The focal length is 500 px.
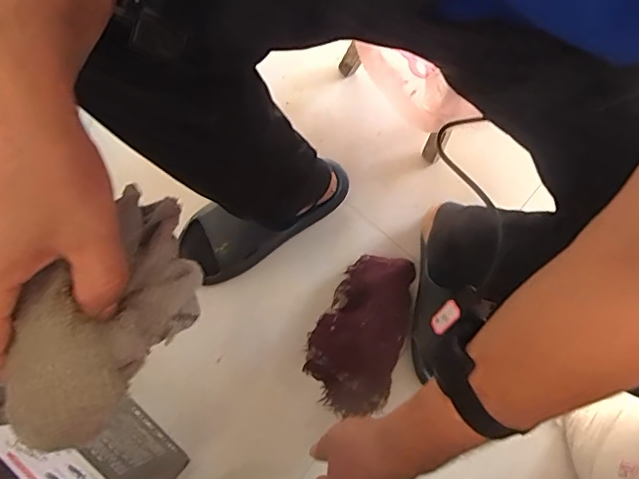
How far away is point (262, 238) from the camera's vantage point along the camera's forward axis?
73.8 cm

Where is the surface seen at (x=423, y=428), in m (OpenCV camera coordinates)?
(0.080, 0.146, 0.392)

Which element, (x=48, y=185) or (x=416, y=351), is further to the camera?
(x=416, y=351)

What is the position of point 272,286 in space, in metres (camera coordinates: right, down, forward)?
(-0.072, 0.071, 0.772)

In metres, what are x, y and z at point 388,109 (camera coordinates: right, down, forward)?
(0.118, -0.222, 0.854)

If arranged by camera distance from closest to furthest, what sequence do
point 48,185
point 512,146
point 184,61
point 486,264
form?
point 48,185 < point 184,61 < point 486,264 < point 512,146

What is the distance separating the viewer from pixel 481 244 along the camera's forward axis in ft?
1.963

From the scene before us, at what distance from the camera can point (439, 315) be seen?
41.9 cm

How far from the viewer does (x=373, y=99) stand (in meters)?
0.862

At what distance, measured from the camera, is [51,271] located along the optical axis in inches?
10.00

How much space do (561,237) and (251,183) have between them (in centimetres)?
34.4

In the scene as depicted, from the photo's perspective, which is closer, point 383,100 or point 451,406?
point 451,406

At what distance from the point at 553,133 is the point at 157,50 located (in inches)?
14.06

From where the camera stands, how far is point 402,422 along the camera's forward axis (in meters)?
0.405

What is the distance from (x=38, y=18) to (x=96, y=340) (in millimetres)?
154

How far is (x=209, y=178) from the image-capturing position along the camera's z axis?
0.549 metres

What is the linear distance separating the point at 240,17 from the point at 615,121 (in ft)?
1.096

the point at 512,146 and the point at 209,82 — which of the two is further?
the point at 512,146

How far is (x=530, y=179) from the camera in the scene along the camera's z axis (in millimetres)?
809

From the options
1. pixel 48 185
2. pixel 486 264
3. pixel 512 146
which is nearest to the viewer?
pixel 48 185

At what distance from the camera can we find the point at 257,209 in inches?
25.38

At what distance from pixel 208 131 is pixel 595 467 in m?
0.642

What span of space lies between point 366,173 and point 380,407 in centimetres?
36.1
